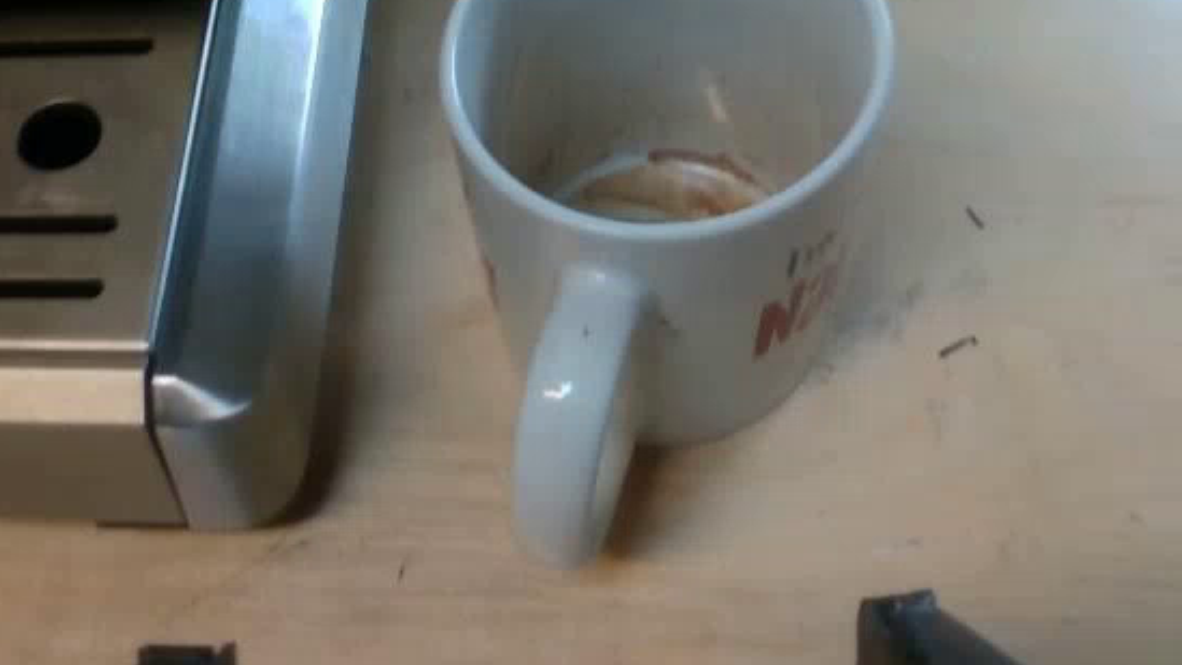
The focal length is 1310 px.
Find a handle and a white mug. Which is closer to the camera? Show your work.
Handle: pixel (575, 429), depth: about 22.9 cm
White mug: pixel (653, 16), depth: about 28.4 cm
Depths: 22.9 < 28.4
Closer to the camera: handle
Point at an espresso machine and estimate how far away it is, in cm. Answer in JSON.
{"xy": [78, 87], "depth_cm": 29.6}
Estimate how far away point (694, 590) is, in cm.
29.6
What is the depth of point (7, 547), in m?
0.313
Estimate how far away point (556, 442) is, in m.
0.230
